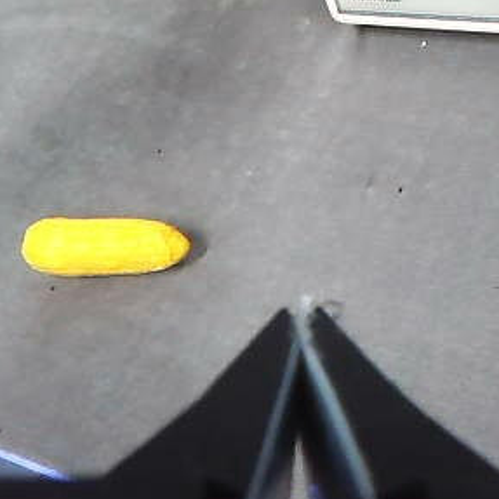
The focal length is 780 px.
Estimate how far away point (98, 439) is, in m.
0.52
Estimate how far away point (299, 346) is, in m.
0.11
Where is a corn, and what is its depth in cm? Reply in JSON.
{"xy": [59, 246], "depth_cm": 57.3}
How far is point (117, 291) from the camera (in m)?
0.58
